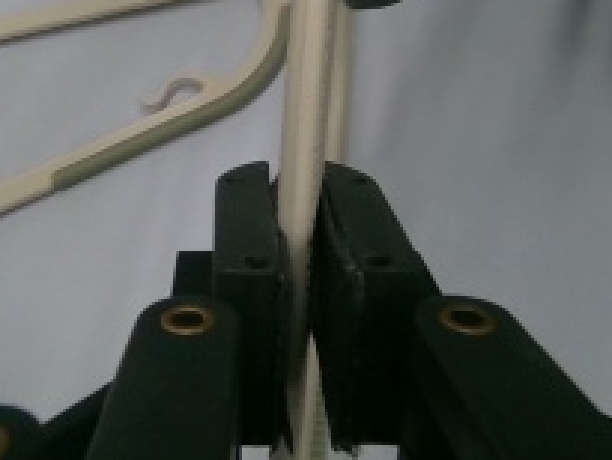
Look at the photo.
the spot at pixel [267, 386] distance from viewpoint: 8.2 centimetres
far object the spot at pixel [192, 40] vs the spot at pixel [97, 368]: the spot at pixel [192, 40]
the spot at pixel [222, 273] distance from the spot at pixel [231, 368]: 1.6 centimetres
